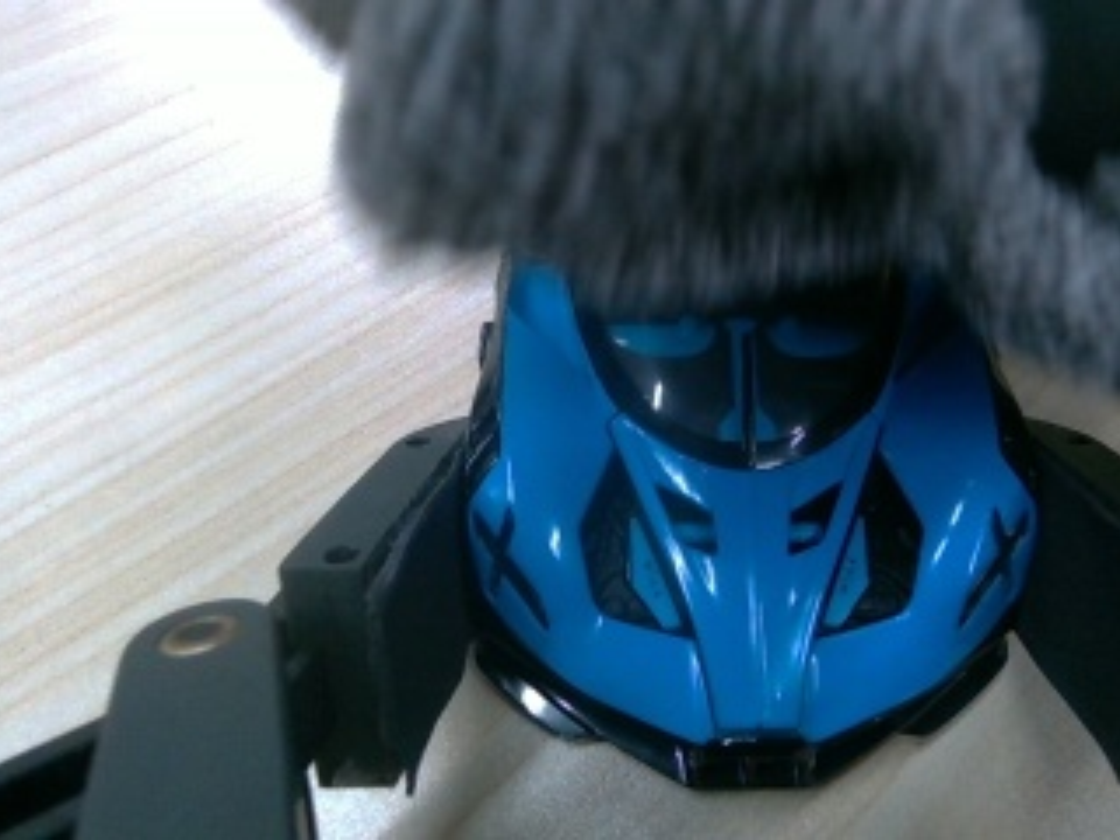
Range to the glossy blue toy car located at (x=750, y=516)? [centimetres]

7.6 centimetres

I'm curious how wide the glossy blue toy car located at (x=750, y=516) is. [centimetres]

5.8 centimetres

